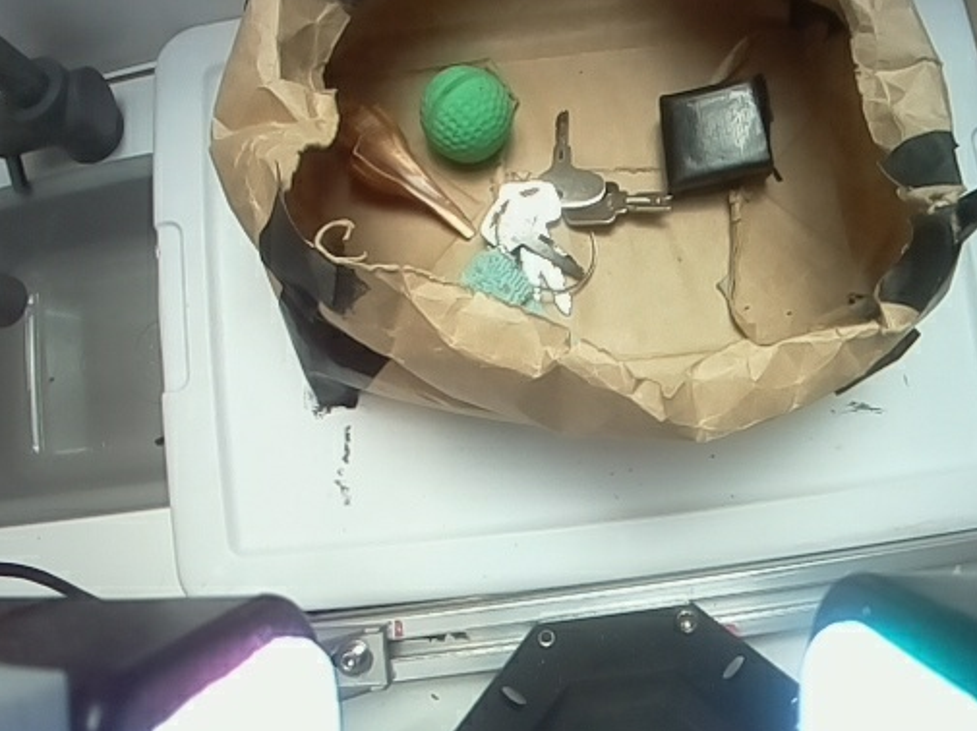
How broad is the green ball?
A) 32 cm
B) 4 cm
C) 8 cm
D) 16 cm
B)
How far into the scene is the green ball, counting from the camera?
A) 50 cm
B) 27 cm
C) 93 cm
B)
